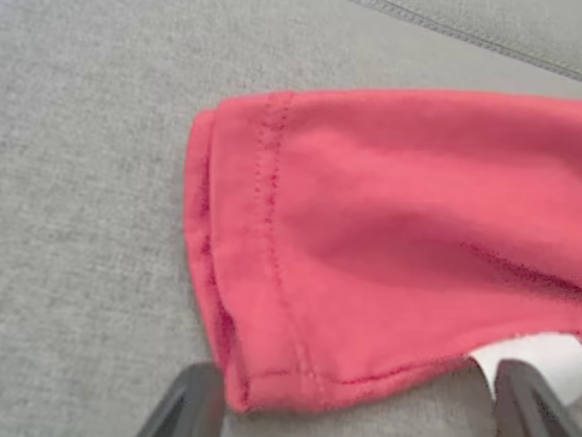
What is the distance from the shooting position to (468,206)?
0.565 feet

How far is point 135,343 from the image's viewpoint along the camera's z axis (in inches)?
5.56

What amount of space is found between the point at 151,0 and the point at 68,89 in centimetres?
8.3

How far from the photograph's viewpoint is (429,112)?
0.19 meters

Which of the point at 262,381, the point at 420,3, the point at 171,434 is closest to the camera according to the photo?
the point at 171,434

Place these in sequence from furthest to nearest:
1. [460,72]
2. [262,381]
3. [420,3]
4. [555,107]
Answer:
[420,3], [460,72], [555,107], [262,381]

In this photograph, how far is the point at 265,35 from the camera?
27.8 cm

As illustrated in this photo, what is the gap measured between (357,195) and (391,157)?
0.059ft

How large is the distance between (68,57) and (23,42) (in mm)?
13

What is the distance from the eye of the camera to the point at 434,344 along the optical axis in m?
0.15

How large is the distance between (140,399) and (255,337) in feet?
0.08

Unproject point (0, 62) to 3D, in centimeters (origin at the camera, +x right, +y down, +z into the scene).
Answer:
(-7.9, -4.2, 20.7)

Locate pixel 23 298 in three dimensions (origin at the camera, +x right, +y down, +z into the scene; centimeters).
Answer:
(-5.3, 1.6, 14.3)

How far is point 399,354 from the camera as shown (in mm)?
151

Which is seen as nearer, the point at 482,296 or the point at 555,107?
the point at 482,296

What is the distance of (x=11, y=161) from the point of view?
0.17 metres

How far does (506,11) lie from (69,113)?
1.625 ft

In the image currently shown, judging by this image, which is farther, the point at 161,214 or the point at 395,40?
the point at 395,40

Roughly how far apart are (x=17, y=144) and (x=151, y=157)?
32 mm

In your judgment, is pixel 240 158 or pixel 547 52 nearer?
pixel 240 158

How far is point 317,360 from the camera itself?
145 millimetres

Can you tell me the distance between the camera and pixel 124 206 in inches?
6.76

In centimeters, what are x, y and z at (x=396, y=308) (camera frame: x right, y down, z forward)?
(2.5, 2.1, 16.2)
